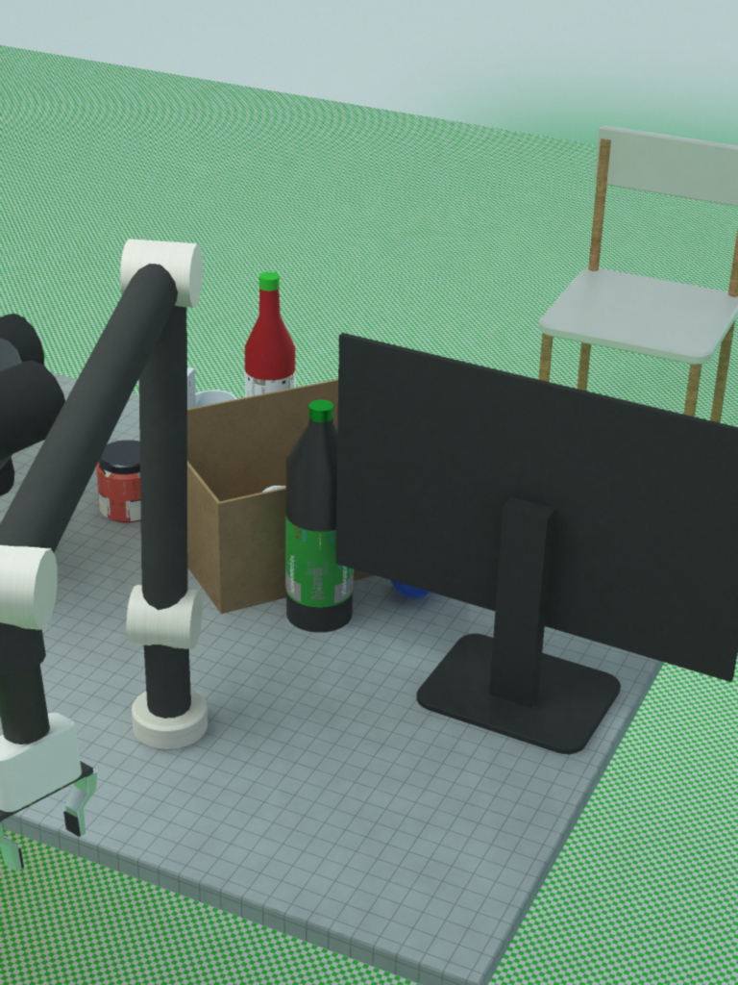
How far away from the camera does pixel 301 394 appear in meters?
2.412

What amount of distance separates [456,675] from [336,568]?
0.676ft

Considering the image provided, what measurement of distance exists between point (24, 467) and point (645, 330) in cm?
204.6

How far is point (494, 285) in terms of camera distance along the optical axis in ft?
18.104

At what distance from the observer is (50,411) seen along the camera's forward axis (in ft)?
6.587

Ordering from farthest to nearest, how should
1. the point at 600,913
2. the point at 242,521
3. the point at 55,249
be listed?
the point at 55,249
the point at 600,913
the point at 242,521

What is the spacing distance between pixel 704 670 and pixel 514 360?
10.399 ft

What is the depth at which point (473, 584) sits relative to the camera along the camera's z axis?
202.0 centimetres

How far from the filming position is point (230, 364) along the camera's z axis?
4965 millimetres

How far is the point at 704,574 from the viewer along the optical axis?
1862 mm

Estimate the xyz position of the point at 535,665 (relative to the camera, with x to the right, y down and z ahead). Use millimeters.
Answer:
(201, 208, 2004)

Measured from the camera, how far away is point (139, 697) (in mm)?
1990

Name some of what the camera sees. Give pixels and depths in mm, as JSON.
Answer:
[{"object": "bottle", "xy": [315, 529], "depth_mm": 2095}]

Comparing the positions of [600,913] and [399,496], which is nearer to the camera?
[399,496]

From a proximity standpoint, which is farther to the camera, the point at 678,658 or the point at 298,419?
the point at 298,419

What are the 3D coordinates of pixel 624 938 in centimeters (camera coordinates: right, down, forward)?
(45.8, 80.0, 299.0)

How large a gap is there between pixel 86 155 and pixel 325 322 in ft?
5.924

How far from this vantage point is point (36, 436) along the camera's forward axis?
2009mm
